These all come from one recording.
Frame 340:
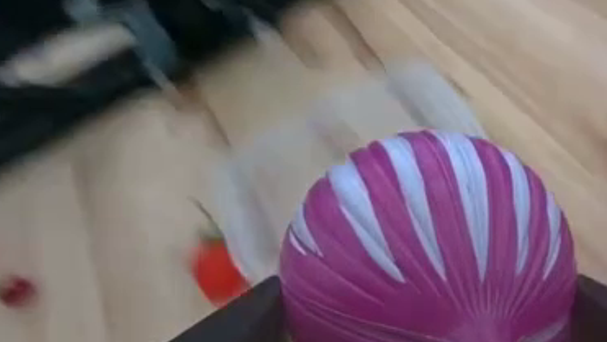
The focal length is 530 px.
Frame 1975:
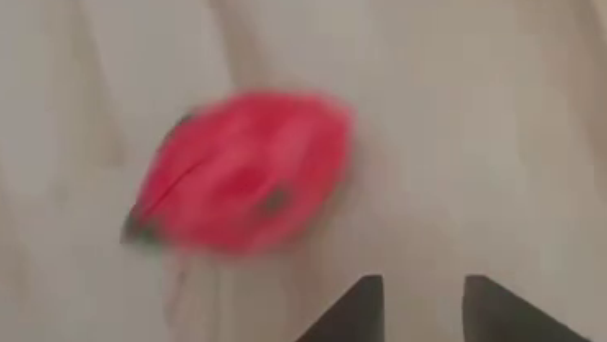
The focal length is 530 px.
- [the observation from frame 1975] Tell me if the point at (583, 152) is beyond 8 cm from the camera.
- Yes
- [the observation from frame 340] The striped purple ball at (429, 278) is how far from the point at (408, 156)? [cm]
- Close to 2.2 cm.
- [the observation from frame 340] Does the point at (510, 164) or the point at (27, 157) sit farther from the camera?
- The point at (27, 157), it's more distant.
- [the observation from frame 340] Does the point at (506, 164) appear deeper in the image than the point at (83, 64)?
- No
